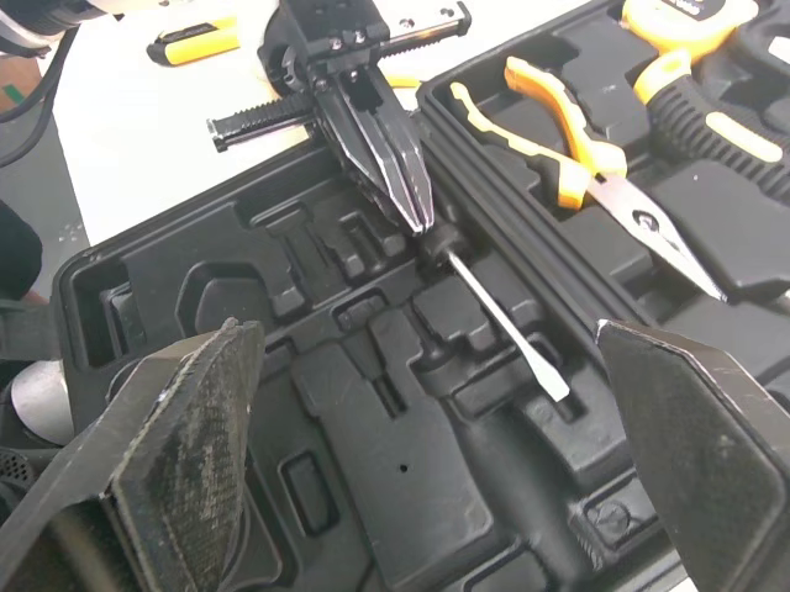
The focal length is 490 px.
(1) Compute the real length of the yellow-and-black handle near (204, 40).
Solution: 6.6cm, roughly.
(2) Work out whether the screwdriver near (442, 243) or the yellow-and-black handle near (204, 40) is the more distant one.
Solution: the yellow-and-black handle
